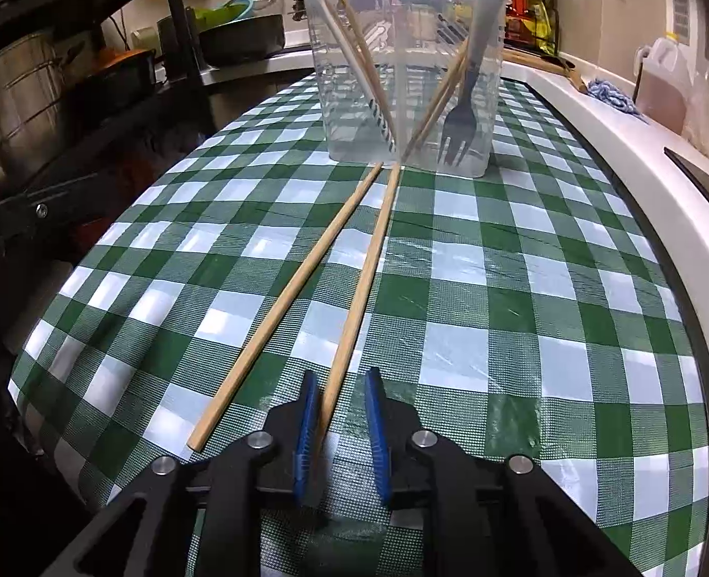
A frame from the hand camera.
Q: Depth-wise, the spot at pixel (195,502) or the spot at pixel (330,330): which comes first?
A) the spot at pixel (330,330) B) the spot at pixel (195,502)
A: B
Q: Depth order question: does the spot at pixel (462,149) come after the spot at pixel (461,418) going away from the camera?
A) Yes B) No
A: A
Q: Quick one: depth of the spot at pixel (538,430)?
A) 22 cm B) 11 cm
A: B
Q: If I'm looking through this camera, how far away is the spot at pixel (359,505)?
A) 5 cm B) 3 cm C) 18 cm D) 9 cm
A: D
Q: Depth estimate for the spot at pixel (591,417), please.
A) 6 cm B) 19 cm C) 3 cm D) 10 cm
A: D
